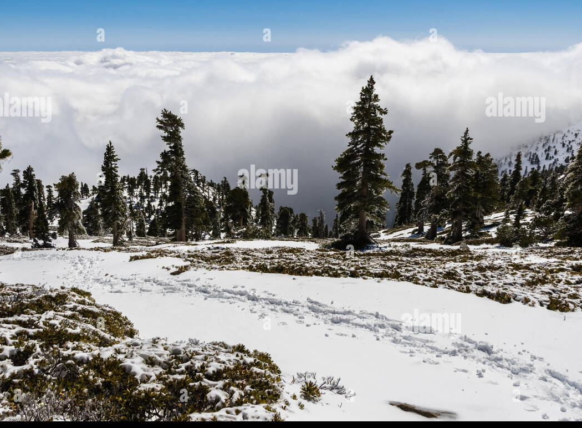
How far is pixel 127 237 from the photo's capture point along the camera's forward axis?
65.0 meters

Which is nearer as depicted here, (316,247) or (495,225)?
(316,247)

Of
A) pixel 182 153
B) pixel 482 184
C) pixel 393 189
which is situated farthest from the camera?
pixel 482 184

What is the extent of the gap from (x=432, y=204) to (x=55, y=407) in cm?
4789

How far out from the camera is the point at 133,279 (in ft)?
56.1

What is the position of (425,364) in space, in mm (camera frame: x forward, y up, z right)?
(7944, -3622, 3223)

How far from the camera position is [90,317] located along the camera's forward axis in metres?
8.91

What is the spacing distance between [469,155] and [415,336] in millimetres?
35402

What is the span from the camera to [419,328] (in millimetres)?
10218

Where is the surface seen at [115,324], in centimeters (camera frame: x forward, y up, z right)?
(884, -320, -513)

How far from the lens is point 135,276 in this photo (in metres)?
17.6

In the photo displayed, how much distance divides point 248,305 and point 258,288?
2.42 metres

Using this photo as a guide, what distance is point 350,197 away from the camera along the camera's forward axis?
3187cm

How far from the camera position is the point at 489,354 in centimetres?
850

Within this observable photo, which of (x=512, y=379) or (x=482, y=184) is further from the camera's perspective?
(x=482, y=184)

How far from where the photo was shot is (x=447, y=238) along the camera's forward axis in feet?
131

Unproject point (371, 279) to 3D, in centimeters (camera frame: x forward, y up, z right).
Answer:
(1622, -326, 399)

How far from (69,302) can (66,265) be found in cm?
1471

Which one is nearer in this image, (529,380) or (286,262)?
(529,380)

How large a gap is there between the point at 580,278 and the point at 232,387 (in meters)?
17.8

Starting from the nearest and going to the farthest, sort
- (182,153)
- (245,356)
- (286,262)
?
1. (245,356)
2. (286,262)
3. (182,153)
